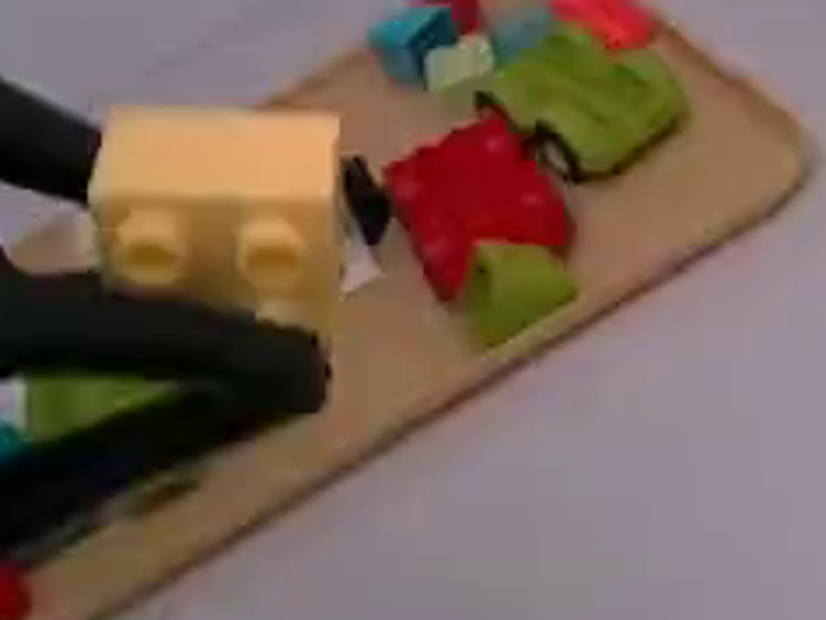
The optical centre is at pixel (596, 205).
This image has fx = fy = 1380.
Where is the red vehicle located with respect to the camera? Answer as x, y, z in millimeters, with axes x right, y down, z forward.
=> (-54, -6, 558)
